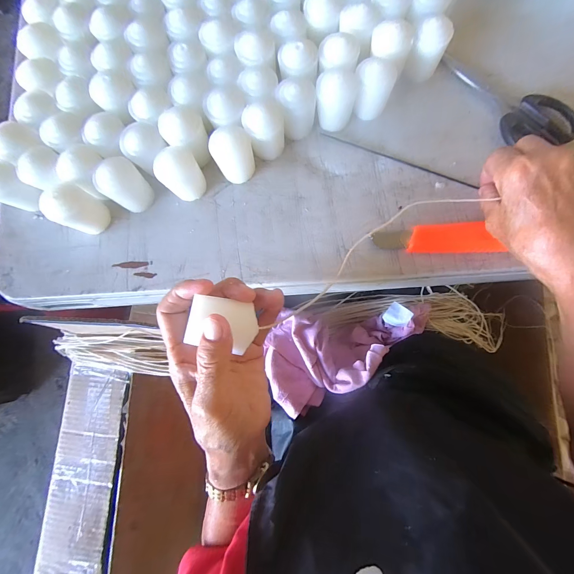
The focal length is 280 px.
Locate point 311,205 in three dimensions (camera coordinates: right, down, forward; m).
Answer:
(0.026, -0.083, 0.285)

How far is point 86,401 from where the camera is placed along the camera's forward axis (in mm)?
487

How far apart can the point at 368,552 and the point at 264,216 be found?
0.882 ft

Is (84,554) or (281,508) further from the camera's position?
(84,554)

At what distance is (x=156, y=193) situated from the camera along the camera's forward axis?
0.982ft

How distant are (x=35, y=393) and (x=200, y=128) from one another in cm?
125.6

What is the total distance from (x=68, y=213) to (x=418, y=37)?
1.175ft

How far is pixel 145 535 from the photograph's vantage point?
1.425 ft

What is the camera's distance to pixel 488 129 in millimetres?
281

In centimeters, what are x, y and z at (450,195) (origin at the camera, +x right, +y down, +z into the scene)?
(16.2, -9.1, 27.3)

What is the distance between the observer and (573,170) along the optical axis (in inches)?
7.38

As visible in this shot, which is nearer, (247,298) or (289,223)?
(247,298)

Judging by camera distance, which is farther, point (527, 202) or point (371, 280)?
point (371, 280)

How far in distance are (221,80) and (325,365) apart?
348 mm

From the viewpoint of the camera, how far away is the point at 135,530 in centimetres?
42.6

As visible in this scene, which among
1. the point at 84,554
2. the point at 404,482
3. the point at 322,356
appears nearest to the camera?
the point at 404,482

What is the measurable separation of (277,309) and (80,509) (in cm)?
51.7

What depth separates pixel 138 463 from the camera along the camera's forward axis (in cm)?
44.0

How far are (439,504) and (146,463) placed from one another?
0.452 metres

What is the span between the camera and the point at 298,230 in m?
0.283

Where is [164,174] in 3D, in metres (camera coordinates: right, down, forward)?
(-0.112, -0.104, 0.266)

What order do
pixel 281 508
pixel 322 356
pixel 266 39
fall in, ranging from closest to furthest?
pixel 281 508 → pixel 266 39 → pixel 322 356

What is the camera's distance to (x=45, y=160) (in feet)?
0.872
